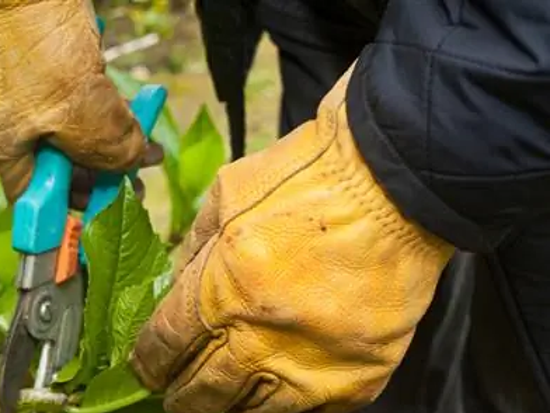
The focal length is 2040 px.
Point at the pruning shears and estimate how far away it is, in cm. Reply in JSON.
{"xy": [54, 263], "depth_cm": 98.1}
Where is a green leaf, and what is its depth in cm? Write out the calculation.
Location: (115, 269)
Edge pixels: (86, 381), (128, 180)
Apparent size = √((128 − 86)² + (381 − 180)²) = 205 px
Real size ≈ 9.8 cm
Depth = focal length × real size / apparent size = 2040 × 9.8 / 205 = 97.5 cm
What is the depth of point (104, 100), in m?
0.992
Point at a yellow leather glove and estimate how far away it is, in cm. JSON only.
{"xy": [291, 287], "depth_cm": 87.4}
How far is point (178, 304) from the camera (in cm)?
91.1
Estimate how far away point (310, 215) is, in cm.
87.1
